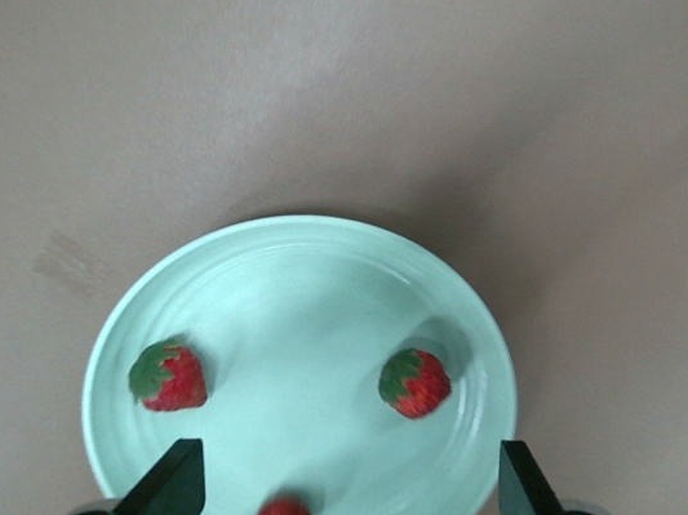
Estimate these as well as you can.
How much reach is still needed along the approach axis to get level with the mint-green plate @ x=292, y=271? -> 7.4 centimeters
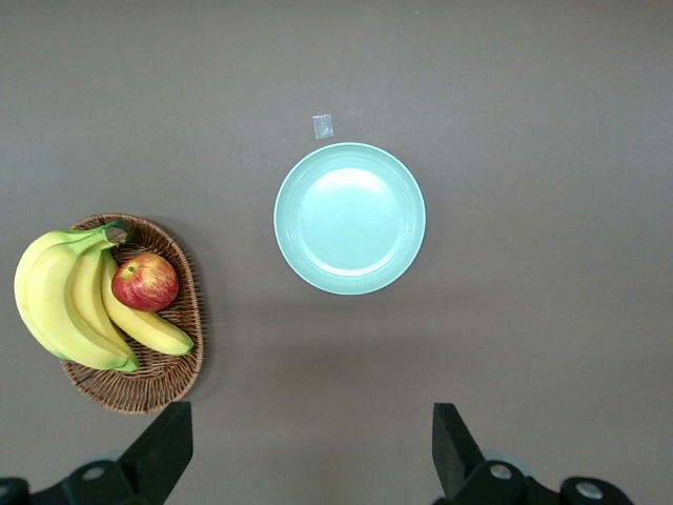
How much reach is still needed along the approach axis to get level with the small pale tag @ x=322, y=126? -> 39.5 centimeters
